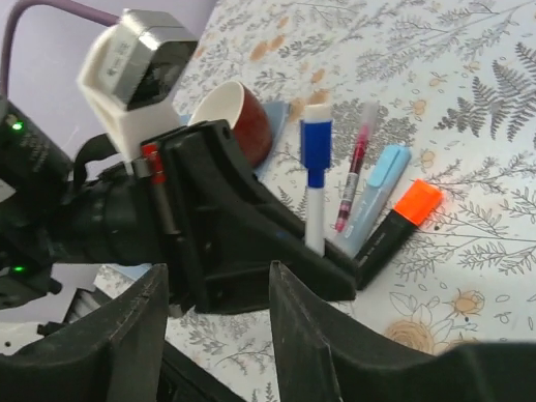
- Along the approach vector, what's the offset from the TCP to the light blue pen at x=395, y=155? A rough figure will do. Reply in plain English.
- Still 20 cm.
- Along the approach vector, what's the offset from the TCP to the slim pink pen at x=368, y=121? A rough figure will do. Reply in plain English.
- Still 26 cm.
- Along the approach vector, what's the offset from the TCP to the cup? A rough figure will do. Reply in plain English.
- Still 37 cm.
- So is the light blue pen at x=395, y=155 left of the fingers, or right of them? Reply in plain English.
- Right, I think.
- Is the slim pink pen at x=368, y=121 on the left or right of the gripper as seen in the photo? Reply in plain English.
- For the slim pink pen at x=368, y=121, it's right.
